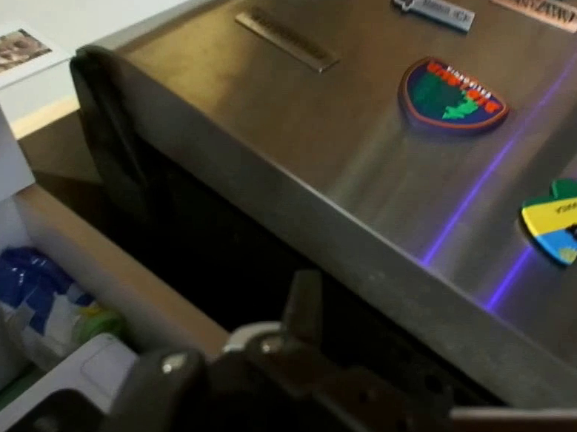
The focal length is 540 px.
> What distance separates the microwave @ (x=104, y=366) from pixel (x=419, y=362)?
~209 millimetres.
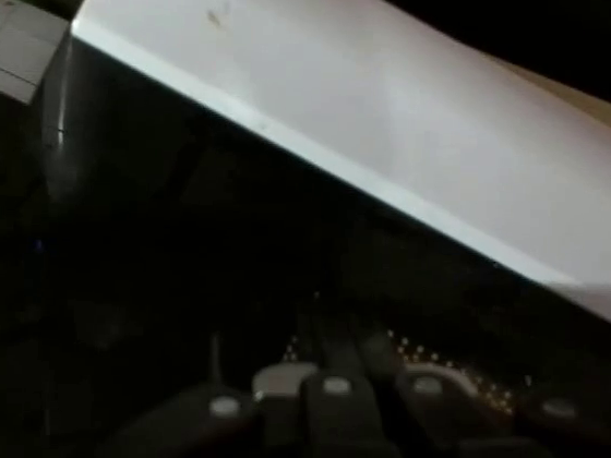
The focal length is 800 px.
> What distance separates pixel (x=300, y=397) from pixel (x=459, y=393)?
~25 millimetres.
